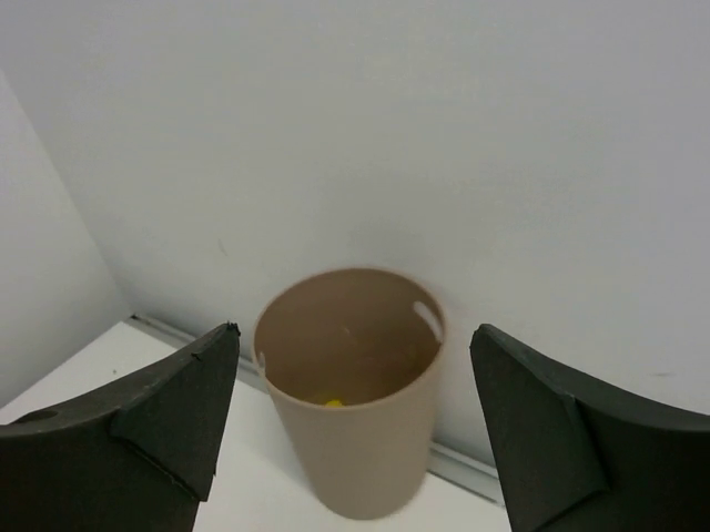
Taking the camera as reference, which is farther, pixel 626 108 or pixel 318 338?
pixel 318 338

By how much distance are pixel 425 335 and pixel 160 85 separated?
0.44 meters

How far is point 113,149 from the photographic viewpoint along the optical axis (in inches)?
25.75

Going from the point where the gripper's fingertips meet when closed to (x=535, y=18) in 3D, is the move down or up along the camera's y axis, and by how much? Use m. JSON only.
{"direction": "up", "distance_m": 0.197}

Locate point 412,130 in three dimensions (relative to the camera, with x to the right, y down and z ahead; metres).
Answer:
(0.044, -0.127, 0.391)

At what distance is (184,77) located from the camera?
49.9 cm

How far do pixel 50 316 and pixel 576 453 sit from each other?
39.02 inches

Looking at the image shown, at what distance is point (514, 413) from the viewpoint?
0.11m

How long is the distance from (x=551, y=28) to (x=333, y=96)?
0.643 feet

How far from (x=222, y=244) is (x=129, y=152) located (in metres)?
0.19

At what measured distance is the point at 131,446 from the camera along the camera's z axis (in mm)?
78

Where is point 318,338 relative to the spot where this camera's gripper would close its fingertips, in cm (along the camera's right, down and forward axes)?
(-5.1, 6.0, 38.0)

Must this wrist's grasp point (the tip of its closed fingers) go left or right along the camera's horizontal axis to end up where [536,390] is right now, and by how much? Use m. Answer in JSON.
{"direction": "right", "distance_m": 0.042}

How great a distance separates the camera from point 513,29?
310 millimetres

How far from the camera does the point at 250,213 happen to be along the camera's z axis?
57.0 centimetres

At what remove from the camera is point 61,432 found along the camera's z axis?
6.2cm

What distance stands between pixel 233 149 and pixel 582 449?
0.52 m

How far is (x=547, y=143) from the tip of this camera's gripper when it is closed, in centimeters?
26.9

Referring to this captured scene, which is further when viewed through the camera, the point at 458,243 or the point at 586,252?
the point at 458,243

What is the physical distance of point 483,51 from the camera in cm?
32.7

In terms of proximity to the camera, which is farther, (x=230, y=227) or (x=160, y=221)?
(x=160, y=221)

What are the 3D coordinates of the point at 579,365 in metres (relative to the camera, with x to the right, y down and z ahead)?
(0.218, 0.094, 0.436)

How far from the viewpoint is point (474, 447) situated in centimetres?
58.8

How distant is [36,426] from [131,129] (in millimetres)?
643

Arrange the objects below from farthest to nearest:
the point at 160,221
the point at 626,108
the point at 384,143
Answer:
1. the point at 160,221
2. the point at 384,143
3. the point at 626,108

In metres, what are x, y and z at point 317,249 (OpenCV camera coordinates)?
(-0.056, -0.027, 0.540)

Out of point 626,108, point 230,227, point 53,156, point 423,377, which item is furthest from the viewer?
point 53,156
